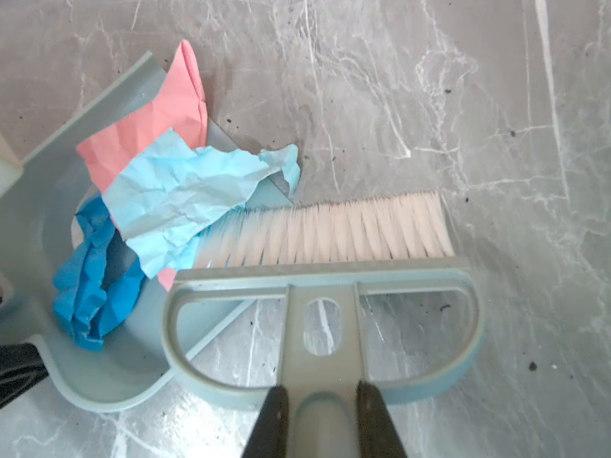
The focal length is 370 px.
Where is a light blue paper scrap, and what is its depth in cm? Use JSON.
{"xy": [175, 190], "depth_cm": 16.3}
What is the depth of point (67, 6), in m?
0.225
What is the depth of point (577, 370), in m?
0.146
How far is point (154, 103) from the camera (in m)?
0.185
